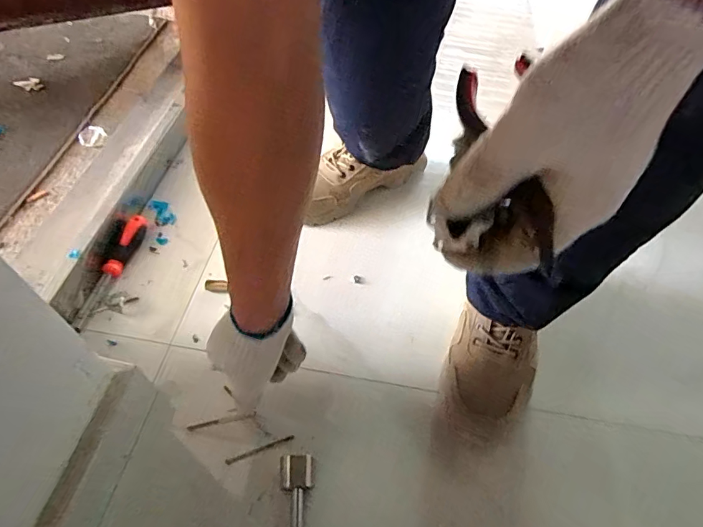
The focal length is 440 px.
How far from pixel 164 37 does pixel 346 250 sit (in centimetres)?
86.9

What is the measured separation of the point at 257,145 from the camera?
0.957 feet

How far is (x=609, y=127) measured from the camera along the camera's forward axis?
197 millimetres

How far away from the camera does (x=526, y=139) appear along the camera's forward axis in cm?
20.9

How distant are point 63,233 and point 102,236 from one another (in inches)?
1.92

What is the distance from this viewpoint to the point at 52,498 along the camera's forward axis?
0.403m

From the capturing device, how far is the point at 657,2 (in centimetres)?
18.2

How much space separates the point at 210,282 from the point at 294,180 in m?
0.363

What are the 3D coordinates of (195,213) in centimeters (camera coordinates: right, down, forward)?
(-25.4, -8.1, 71.8)

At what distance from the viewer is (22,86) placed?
95.8 cm

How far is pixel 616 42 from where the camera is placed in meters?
0.190

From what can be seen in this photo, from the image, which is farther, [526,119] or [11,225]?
[11,225]

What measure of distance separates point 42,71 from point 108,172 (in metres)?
0.531

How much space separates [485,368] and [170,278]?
1.495 feet

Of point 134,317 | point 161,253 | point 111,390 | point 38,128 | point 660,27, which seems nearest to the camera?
point 660,27

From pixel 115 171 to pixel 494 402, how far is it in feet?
2.154

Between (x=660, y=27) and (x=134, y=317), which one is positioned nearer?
(x=660, y=27)

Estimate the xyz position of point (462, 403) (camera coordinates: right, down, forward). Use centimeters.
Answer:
(12.8, 16.2, 51.1)

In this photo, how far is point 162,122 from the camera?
0.771 meters

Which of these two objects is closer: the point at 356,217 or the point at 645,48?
the point at 645,48

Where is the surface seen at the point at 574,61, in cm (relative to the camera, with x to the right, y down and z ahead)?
(10.0, -9.0, 19.8)

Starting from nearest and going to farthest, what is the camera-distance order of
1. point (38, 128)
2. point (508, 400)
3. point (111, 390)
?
point (111, 390) < point (508, 400) < point (38, 128)

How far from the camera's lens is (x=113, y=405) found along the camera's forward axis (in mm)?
463
